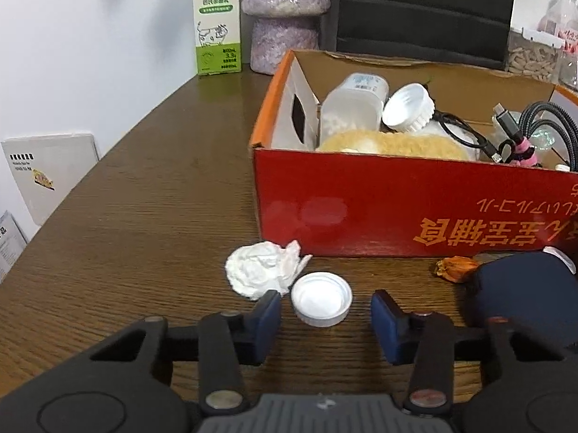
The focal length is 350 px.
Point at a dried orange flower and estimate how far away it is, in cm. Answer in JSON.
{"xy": [454, 268], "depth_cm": 18.9}
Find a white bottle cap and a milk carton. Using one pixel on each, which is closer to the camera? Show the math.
White bottle cap: pixel (321, 302), depth ≈ 16.9 cm
Milk carton: pixel (217, 7), depth ≈ 44.6 cm
Depths: 16.9 < 44.6
Answer: white bottle cap
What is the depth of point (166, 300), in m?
0.175
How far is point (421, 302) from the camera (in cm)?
18.2
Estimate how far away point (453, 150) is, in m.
0.201
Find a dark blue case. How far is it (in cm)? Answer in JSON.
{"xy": [541, 310], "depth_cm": 14.4}
